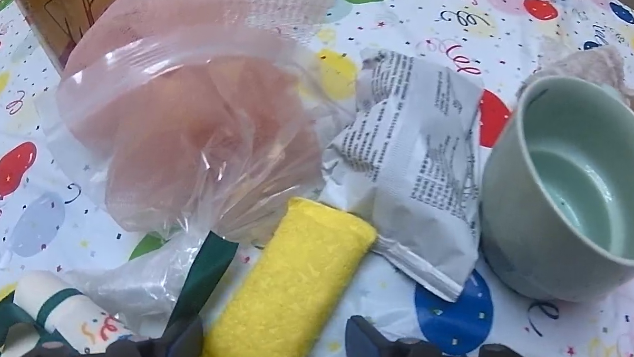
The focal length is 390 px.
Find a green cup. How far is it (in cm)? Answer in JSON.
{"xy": [579, 189], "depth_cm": 15.3}
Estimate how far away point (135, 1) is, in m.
0.126
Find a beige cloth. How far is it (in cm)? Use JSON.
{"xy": [589, 64], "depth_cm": 18.7}
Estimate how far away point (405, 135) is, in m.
0.150
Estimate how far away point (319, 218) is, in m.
0.171
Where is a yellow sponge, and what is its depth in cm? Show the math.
Position in the image: (284, 294)
Endpoints: (245, 276), (326, 323)
Apparent span = √((326 − 245)² + (323 − 276)²) = 94 px
Actual span ≈ 3.9 cm
Distance from the camera = focal length × actual span ÷ apparent span = 390 × 3.9 ÷ 94 = 16.2 cm
